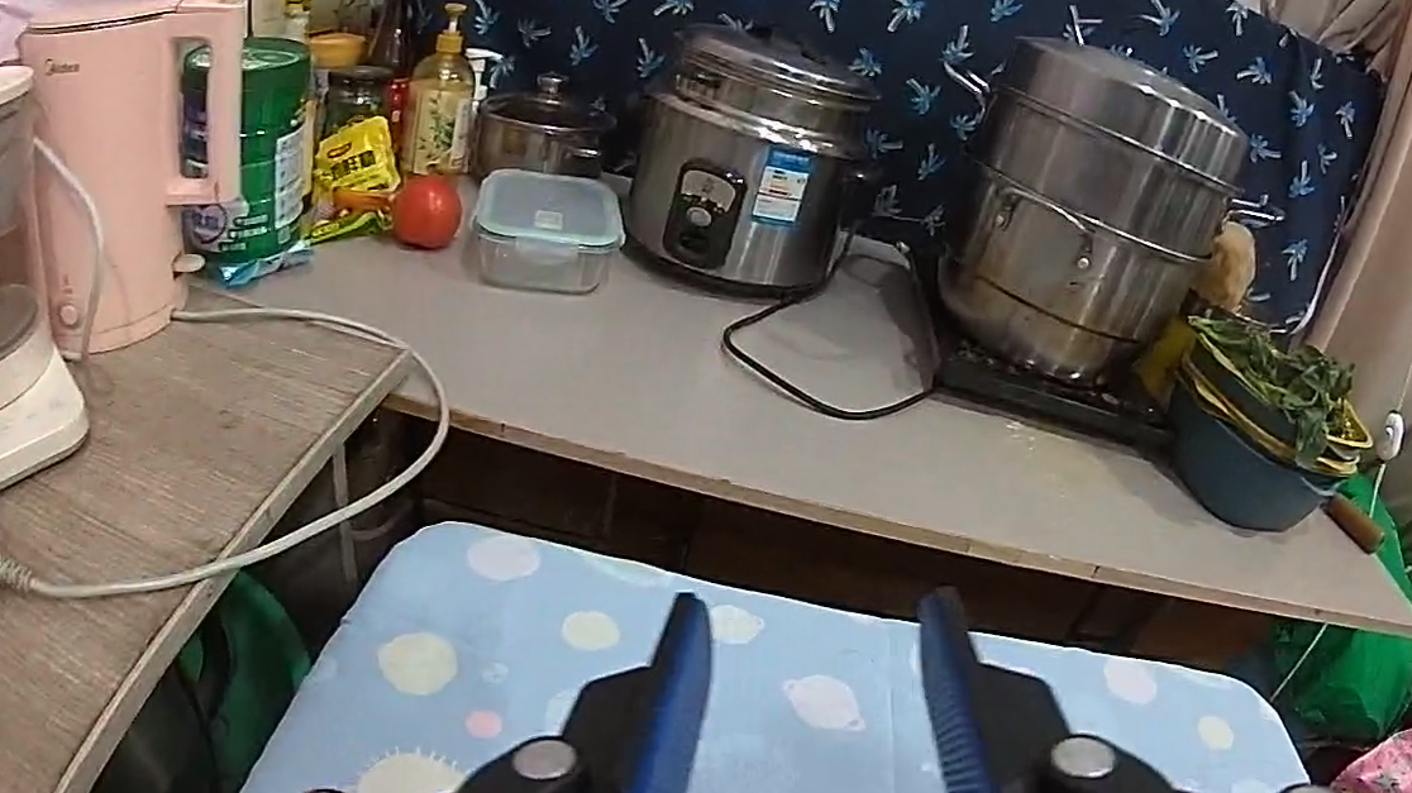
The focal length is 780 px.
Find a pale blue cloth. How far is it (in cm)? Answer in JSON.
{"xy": [471, 645], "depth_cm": 40.6}
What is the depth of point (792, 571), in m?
0.65
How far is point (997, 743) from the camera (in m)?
0.08
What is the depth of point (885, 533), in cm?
57.3
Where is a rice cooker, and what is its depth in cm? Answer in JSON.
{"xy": [752, 154], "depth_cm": 73.1}
